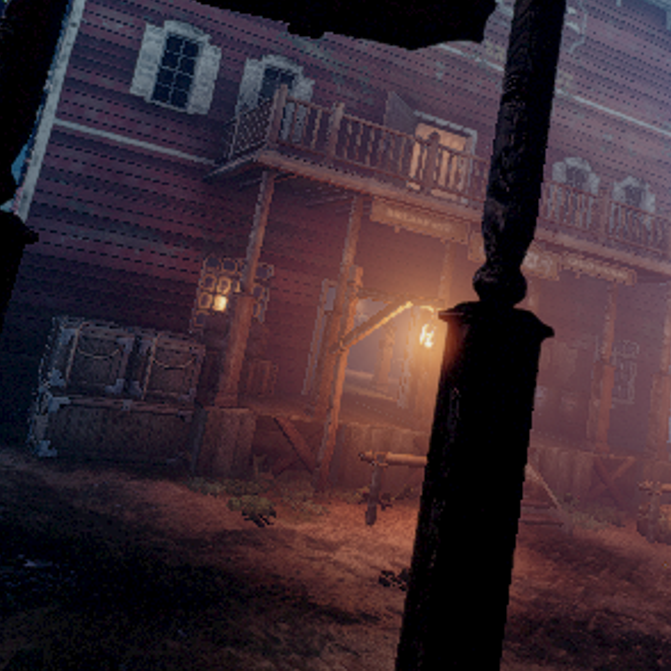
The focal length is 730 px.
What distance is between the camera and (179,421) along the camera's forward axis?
37.3 ft

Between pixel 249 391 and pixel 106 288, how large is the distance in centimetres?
314

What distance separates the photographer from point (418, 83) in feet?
50.7

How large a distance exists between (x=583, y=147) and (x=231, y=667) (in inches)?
603

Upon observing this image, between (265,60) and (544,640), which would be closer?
(544,640)

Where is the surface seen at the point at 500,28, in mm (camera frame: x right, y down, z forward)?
(3974, -7285, 16274)

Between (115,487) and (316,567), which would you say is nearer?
(316,567)

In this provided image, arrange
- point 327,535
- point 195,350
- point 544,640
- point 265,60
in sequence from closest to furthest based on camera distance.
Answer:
point 544,640 < point 327,535 < point 195,350 < point 265,60

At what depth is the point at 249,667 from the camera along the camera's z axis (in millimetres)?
5883

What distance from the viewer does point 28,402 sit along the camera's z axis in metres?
13.0

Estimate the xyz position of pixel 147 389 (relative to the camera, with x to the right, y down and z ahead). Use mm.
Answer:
(-2740, 705, 11167)

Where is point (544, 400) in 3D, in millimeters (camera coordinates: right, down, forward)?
(4676, 1347, 16839)

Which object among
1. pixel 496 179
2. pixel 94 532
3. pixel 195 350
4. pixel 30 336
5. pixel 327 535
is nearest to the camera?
pixel 496 179

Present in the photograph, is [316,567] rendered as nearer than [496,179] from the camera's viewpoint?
No

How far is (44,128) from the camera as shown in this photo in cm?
1240

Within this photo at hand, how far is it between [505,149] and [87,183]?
1144cm

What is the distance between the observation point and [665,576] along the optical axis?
10.6 m

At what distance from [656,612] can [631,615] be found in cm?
44

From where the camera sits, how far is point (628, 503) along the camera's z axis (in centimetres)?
1499

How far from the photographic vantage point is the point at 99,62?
1265cm

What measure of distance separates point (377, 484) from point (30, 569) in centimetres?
468

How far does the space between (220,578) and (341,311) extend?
18.4 feet

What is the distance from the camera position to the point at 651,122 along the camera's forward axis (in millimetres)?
18543
